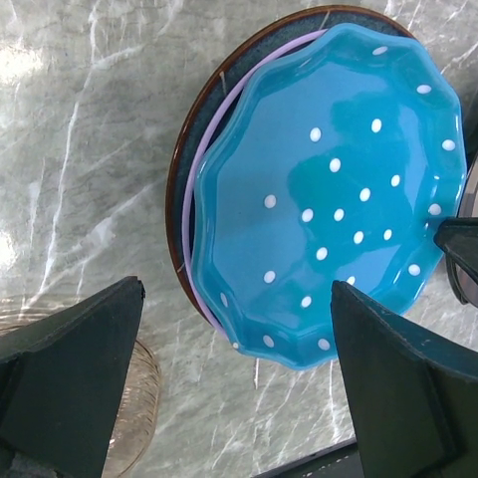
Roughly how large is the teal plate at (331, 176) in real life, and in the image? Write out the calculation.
Actual span ≈ 18.5 cm
Edge pixels: (269, 358), (382, 34)
Apparent span = √((382 - 269)² + (358 - 34)²) = 343 px
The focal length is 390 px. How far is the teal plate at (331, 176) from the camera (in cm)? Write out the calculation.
Distance = focal length × actual span / apparent span = 390 × 18.5 / 343 = 21.0 cm
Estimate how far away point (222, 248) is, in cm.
20.6
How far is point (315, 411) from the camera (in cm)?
38.5
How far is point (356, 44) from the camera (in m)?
0.195
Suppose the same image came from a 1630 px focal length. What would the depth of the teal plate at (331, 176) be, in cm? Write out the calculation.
Distance = focal length × actual span / apparent span = 1630 × 18.5 / 343 = 87.9 cm
